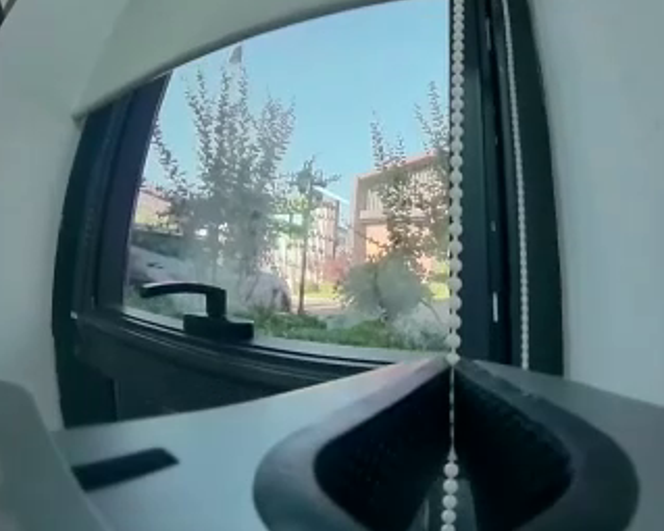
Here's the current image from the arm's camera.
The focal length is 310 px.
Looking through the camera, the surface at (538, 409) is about 6.6cm away.
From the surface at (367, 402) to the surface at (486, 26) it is 35.4cm.
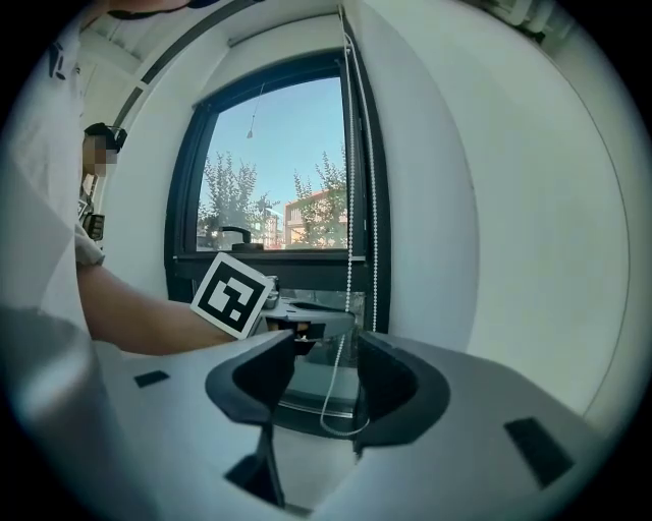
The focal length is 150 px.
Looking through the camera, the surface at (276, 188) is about 42.5cm away.
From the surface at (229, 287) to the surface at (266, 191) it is 39.6cm.
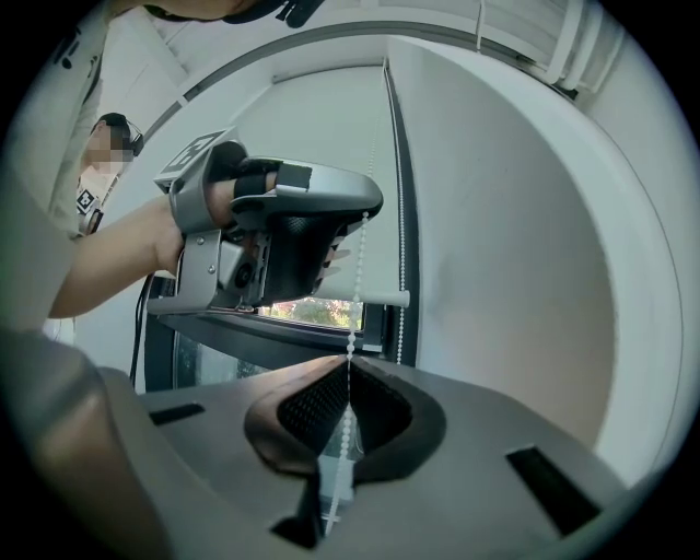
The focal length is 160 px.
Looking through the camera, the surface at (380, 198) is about 11.3cm away.
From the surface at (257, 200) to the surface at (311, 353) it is 26.5cm.
